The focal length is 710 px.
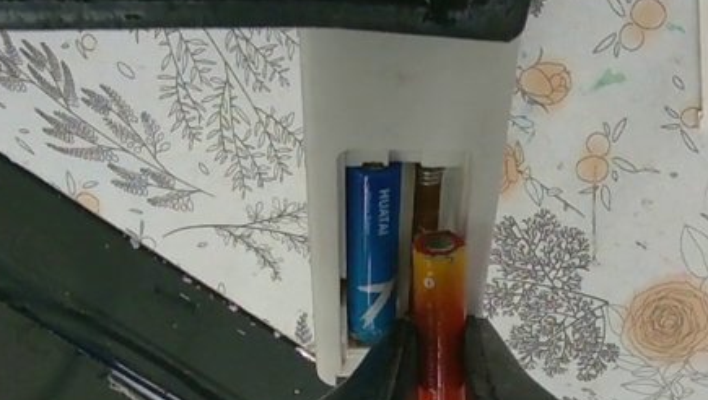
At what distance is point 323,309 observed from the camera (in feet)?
0.47

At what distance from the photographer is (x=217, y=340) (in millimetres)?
323

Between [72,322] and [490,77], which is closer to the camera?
[490,77]

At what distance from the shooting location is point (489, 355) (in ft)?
0.37

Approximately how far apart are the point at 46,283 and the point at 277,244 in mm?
107

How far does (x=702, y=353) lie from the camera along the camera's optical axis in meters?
0.29

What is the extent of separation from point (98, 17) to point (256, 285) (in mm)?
231

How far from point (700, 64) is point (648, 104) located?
2.3cm

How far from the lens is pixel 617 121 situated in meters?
0.26

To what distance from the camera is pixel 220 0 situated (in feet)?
0.30

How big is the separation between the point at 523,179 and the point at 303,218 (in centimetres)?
9.2

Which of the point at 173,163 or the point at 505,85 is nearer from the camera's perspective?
the point at 505,85

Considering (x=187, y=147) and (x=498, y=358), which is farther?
(x=187, y=147)

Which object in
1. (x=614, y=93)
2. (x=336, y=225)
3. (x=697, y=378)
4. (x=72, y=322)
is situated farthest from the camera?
(x=72, y=322)

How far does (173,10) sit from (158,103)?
209 mm

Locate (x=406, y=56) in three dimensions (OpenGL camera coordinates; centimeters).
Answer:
(0.9, 2.3, -11.4)

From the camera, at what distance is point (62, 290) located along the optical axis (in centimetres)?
32.7

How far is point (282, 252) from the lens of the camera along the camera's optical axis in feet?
1.00

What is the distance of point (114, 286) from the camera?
322 millimetres

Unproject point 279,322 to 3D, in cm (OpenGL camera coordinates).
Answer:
(-3.2, -5.5, -31.5)

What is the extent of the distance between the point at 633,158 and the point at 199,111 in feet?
0.56

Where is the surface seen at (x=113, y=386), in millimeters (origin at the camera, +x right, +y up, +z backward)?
(-110, -86, -335)

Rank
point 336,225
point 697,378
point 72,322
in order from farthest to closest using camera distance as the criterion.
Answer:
point 72,322 → point 697,378 → point 336,225
